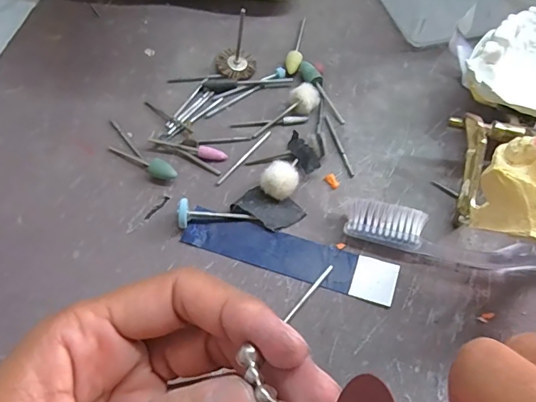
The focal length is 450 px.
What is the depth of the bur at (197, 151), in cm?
24.9
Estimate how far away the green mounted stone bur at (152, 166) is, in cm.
24.6
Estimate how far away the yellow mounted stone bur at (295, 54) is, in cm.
28.7
